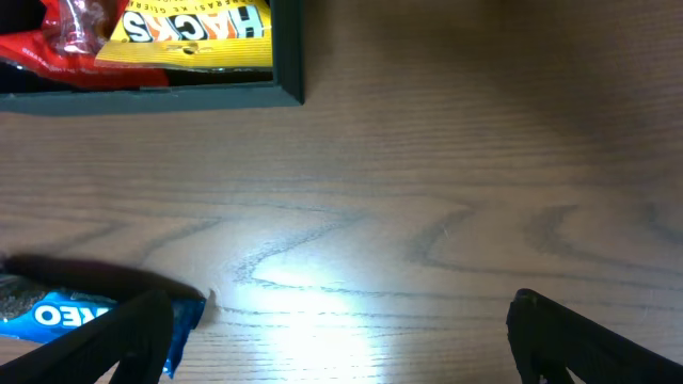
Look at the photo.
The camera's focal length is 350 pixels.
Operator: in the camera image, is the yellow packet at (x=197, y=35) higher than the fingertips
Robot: yes
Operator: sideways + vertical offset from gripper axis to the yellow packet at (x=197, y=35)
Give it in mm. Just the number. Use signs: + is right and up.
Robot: -88, 70
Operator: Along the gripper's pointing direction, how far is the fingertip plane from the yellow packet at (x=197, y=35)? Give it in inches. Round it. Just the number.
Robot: 6
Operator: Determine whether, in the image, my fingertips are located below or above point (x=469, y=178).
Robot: below
